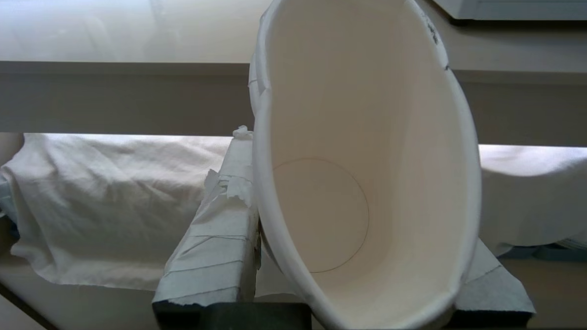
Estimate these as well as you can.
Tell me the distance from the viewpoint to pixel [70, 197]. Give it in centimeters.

Roughly 70 cm.

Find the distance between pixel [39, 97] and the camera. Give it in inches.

The camera is 16 in from pixel [39, 97].

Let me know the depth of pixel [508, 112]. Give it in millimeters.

Maybe 373 mm.

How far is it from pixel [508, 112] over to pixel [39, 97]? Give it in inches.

22 in

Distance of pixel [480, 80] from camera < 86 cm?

Yep.

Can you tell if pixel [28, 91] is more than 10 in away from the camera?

Yep.

